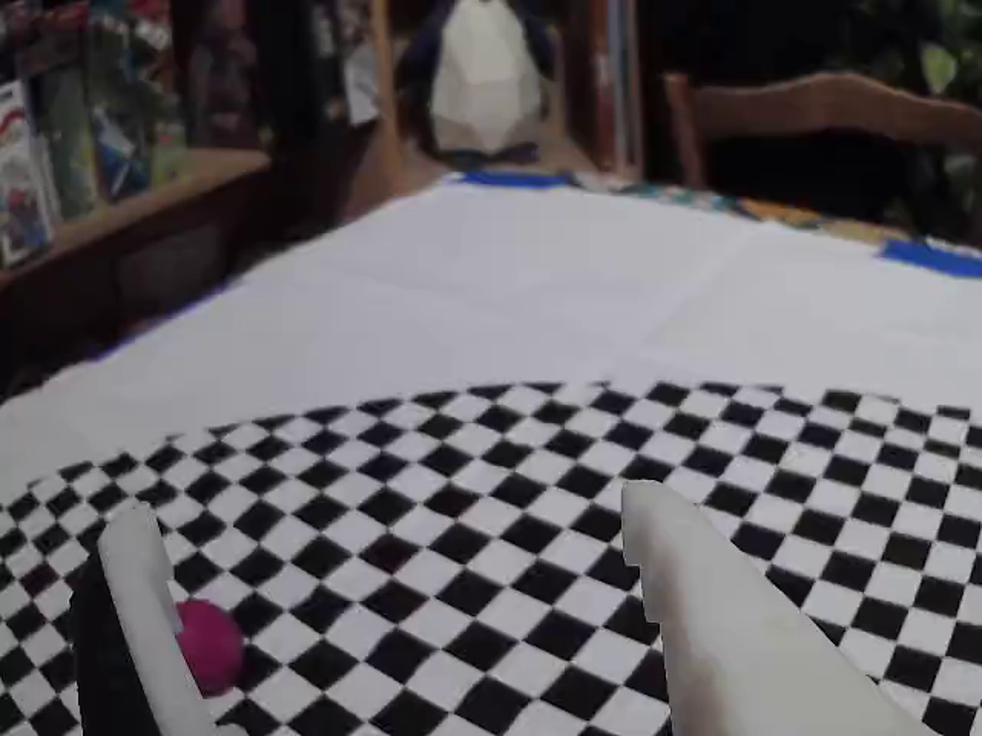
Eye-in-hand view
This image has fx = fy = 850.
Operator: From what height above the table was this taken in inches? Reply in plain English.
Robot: It's 8.7 inches up.
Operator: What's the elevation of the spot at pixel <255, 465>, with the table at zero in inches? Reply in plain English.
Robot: Its height is 0.0 inches.
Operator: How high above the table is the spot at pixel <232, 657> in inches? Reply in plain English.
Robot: Its height is 0.7 inches.
